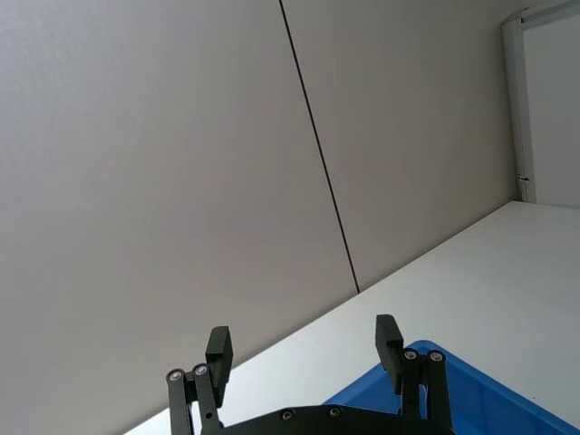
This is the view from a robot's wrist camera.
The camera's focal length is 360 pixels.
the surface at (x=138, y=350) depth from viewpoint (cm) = 45
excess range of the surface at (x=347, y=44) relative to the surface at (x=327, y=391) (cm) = 10
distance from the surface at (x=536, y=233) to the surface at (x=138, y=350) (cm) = 65
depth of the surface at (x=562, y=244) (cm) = 56
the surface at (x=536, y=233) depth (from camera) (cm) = 61
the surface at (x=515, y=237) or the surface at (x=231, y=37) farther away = surface at (x=515, y=237)
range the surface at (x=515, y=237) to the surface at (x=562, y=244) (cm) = 7
